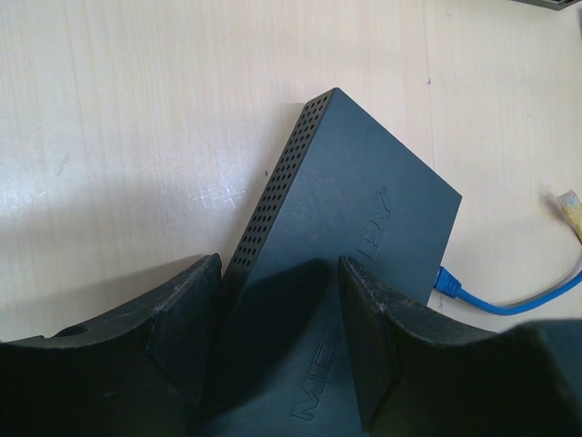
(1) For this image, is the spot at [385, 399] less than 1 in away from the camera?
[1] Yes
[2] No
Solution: [2]
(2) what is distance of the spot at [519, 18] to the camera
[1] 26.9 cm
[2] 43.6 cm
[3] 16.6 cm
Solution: [1]
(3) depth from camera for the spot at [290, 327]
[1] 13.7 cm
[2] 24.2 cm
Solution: [1]
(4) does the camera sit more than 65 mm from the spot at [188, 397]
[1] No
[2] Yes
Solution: [2]
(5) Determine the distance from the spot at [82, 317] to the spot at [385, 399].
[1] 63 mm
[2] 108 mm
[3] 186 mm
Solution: [2]
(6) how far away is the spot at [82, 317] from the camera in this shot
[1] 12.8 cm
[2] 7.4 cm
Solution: [1]
